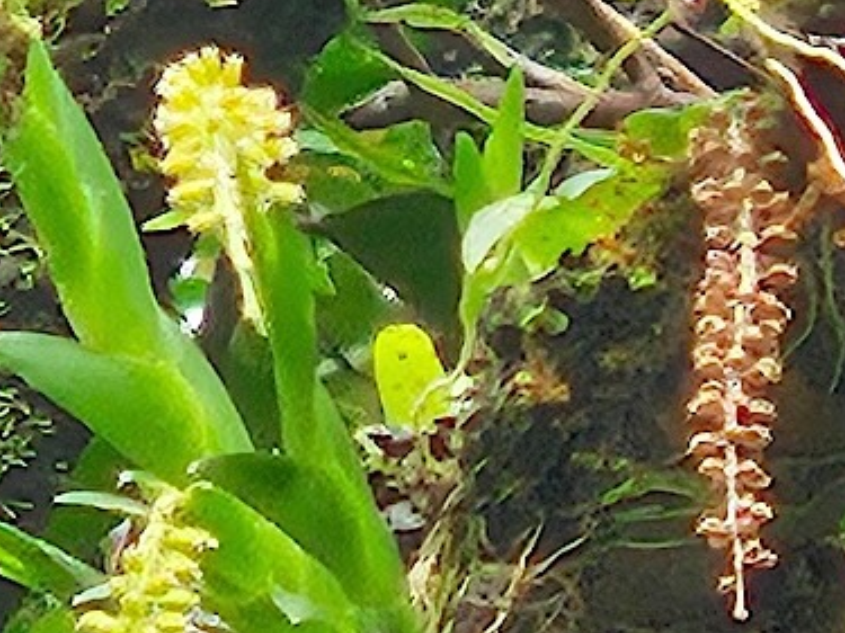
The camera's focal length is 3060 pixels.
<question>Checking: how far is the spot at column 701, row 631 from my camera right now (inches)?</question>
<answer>15.3</answer>
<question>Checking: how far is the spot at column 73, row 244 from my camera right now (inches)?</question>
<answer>13.5</answer>
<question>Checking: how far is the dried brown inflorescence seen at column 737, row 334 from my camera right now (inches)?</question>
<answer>13.5</answer>
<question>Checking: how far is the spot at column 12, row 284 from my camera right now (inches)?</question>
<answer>16.2</answer>
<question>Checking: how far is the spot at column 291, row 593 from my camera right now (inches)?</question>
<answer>13.5</answer>
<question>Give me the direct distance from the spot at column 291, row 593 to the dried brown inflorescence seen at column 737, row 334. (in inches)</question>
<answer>2.3</answer>
